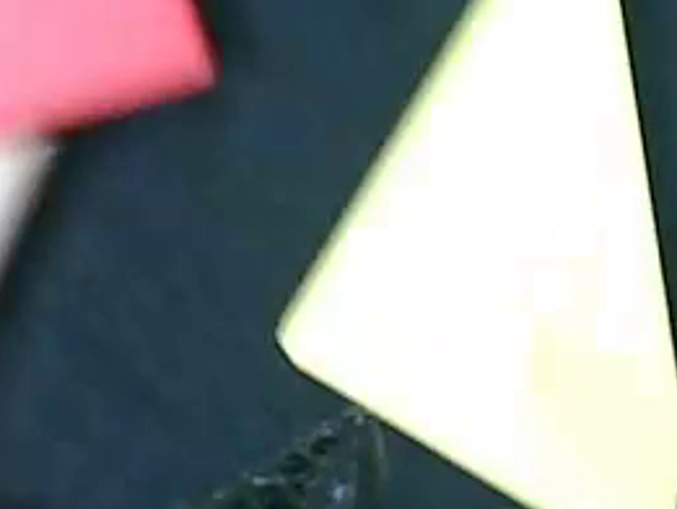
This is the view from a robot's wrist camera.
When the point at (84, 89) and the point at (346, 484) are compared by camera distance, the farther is the point at (84, 89).
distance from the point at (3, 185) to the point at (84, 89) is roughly 1.6 cm
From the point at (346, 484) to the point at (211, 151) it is 4.9 cm.
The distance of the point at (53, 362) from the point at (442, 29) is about 6.5 cm.
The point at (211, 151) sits 14.8 cm from the camera.
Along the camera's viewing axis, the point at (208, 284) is 15.1 cm out.
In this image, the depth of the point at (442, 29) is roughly 14.5 cm.
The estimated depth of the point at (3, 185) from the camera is 14.7 cm.
